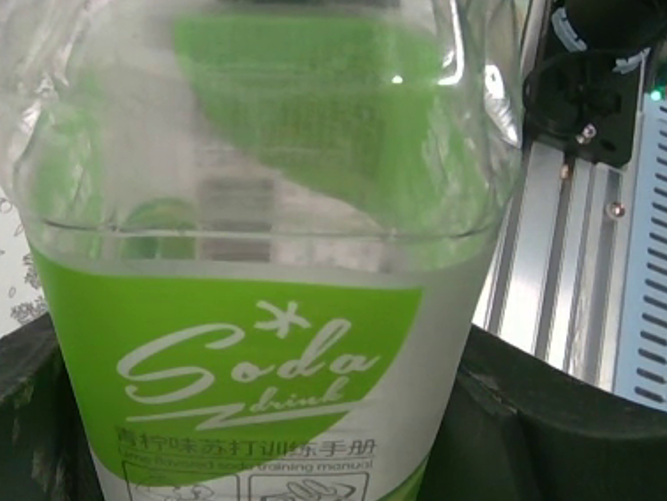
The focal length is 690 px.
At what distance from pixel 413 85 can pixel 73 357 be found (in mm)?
50

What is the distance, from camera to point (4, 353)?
91mm

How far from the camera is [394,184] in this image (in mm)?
70

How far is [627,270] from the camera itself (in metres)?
0.44

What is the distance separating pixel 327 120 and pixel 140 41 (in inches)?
0.87

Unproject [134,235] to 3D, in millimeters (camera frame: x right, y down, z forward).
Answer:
(-20, -1, 67)

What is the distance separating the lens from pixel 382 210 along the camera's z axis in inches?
2.77

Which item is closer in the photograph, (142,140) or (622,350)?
(142,140)

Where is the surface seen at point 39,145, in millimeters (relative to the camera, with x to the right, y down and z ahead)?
(-31, -11, 68)

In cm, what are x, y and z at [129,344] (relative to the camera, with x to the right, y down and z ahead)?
(-2.2, 1.0, 7.4)

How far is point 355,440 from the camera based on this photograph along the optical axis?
0.286 feet

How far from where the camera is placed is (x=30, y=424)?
0.256 feet

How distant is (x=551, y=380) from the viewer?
9.1 cm

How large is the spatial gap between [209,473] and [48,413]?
22 millimetres

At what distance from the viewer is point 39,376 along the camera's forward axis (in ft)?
0.27

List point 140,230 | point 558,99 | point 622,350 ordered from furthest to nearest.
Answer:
point 558,99 > point 622,350 > point 140,230

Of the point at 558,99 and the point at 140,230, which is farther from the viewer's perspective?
the point at 558,99

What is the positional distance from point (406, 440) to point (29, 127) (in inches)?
2.34

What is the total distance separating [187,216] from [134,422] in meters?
0.03

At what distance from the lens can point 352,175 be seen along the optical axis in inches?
2.76

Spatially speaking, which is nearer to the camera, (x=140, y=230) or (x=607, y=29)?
(x=140, y=230)

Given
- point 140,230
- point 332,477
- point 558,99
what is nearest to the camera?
point 140,230
